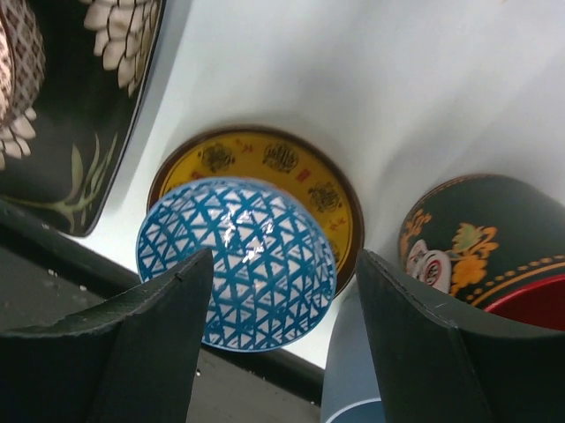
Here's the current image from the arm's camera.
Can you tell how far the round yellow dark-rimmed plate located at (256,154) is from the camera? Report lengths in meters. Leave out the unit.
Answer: 0.223
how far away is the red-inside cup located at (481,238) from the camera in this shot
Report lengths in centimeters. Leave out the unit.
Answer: 16.0
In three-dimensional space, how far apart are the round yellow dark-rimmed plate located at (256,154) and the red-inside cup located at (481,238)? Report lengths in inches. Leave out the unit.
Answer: 5.4
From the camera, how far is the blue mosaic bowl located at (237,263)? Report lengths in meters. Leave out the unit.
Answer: 0.245
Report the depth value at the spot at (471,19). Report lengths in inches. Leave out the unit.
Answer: 7.3
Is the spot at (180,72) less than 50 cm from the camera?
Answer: Yep.
